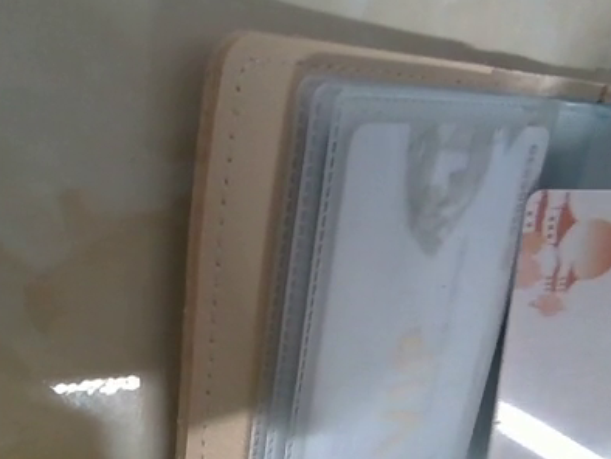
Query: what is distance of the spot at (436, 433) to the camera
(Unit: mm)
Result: 131 mm.
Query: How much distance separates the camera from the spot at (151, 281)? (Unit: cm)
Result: 8.7 cm.
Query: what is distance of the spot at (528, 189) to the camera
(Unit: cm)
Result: 12.4 cm.
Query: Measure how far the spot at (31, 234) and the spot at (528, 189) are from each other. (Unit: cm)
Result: 9.3 cm.
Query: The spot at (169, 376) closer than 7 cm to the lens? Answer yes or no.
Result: No.
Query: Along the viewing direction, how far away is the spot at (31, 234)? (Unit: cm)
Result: 7.4 cm.
